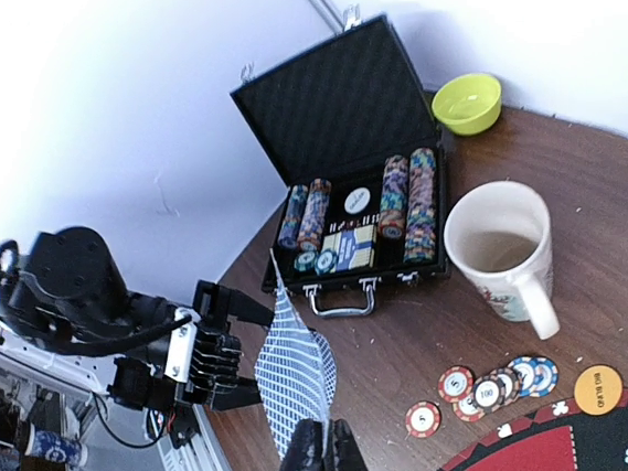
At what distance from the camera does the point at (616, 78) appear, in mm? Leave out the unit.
321
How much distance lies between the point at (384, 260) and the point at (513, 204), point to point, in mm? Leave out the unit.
221
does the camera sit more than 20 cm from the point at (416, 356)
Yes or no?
yes
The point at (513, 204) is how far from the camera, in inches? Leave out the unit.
12.0
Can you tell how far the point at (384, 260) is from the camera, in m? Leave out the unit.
0.499
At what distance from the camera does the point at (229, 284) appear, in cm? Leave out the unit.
70.6
